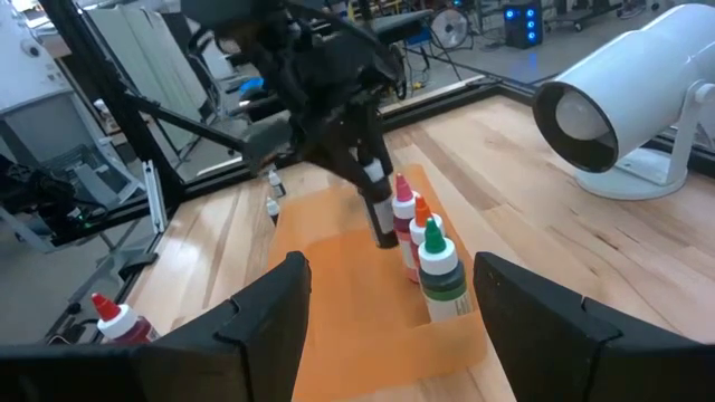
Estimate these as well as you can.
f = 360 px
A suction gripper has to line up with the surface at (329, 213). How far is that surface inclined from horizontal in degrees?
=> 83
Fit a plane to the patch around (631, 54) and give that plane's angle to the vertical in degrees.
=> 64
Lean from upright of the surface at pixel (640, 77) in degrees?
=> 44
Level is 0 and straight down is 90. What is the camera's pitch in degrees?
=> 30
